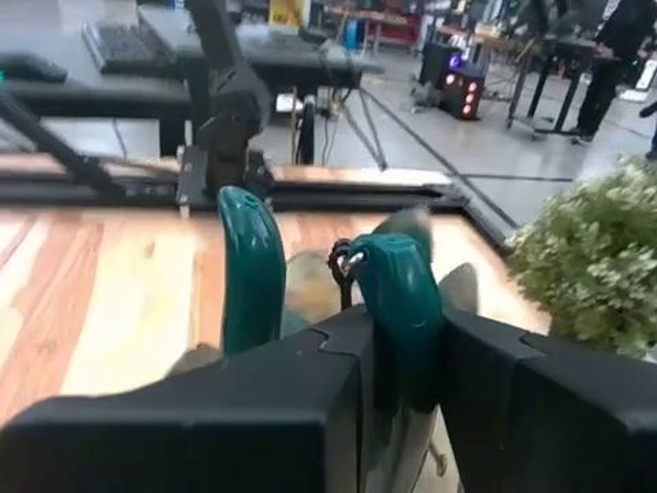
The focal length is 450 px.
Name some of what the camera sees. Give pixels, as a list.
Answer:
- teal-handled pruning shears (389, 296)

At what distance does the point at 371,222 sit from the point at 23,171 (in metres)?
0.48

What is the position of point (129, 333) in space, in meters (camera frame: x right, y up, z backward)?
(-0.176, -0.077, -0.407)

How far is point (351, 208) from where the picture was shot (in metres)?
0.68

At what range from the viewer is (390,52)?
5.05m

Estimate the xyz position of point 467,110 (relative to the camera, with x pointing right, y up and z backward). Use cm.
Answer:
(154.0, 150.6, -481.9)

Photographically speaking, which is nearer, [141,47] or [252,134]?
[252,134]

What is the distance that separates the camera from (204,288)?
47.5 centimetres

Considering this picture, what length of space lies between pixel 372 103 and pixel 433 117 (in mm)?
750

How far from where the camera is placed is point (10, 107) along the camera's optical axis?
0.52 m

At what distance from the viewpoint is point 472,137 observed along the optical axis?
4.58 meters

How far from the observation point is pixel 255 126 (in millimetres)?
575

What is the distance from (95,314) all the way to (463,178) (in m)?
3.40

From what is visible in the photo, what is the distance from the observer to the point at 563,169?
4.08 meters

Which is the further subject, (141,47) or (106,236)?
(141,47)

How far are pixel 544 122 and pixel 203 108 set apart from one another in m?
4.95

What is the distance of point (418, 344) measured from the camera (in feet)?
0.28
